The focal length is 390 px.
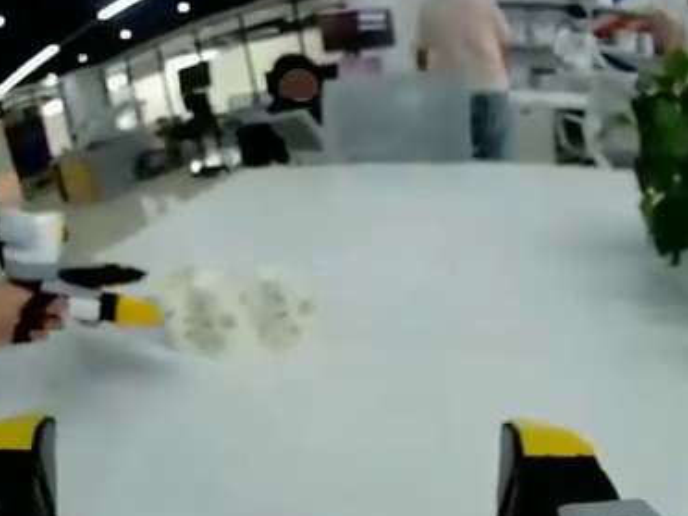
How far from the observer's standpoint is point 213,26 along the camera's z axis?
4.990 metres

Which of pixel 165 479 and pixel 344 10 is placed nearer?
pixel 165 479

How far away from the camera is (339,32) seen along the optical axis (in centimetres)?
268.4

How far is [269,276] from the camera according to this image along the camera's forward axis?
0.401 meters

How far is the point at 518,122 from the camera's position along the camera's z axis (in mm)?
2501

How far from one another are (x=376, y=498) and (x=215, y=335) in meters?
0.244

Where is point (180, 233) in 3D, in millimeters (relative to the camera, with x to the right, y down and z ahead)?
(-349, -52, 789)

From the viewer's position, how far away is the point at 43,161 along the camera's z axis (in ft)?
15.102

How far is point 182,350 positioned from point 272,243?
299mm

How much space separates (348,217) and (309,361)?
408 millimetres

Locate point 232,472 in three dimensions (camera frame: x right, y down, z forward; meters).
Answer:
(-0.084, 0.175, 0.275)

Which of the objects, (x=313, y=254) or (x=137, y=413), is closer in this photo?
(x=137, y=413)

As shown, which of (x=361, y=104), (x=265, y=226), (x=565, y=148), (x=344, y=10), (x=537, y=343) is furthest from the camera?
(x=344, y=10)

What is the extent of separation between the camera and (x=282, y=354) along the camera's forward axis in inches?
16.16

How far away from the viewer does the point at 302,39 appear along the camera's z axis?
17.106 ft

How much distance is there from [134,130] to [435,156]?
5.295 meters

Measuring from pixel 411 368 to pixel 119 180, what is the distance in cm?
548.0

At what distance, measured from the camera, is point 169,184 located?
15.871 feet

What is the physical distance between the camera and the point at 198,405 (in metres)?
0.344

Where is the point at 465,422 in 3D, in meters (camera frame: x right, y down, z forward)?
(0.107, 0.138, 0.303)

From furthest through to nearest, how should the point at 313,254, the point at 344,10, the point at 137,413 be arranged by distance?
the point at 344,10 → the point at 313,254 → the point at 137,413

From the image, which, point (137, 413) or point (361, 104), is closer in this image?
point (137, 413)

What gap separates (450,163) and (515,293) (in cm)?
65.9
